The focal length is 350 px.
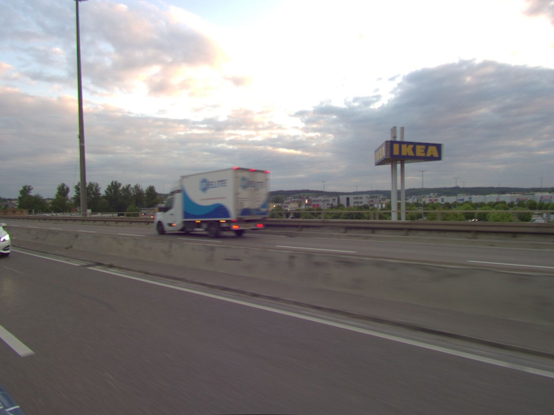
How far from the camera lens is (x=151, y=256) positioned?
30.0 feet

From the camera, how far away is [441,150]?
67.5m

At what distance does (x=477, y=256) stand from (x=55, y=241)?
15.0 metres

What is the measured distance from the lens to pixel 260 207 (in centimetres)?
1379

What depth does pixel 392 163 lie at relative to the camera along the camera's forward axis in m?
67.5

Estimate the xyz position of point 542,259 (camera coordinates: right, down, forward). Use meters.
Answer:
(6.43, 1.23, 8.76)

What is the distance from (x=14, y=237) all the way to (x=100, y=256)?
427 inches

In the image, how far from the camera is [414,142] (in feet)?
213

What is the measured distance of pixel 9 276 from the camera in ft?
25.1

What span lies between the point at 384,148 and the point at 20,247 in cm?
5995

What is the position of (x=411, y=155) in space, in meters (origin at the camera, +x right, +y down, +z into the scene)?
(24.60, -9.21, 64.74)

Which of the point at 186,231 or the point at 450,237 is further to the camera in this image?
the point at 186,231

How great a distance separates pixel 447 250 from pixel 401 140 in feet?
197

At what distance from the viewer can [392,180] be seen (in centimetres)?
6756

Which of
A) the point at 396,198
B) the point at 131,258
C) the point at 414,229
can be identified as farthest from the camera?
the point at 396,198

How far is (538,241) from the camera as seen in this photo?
37.7 ft

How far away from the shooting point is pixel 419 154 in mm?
65346

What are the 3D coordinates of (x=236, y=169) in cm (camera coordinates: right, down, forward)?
(-174, -157, 1469)

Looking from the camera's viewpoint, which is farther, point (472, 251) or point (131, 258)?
point (472, 251)

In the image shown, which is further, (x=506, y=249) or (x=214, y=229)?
(x=214, y=229)

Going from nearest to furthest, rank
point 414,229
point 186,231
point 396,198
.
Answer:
point 414,229
point 186,231
point 396,198

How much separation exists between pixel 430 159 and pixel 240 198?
199 feet

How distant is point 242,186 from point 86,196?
4183cm
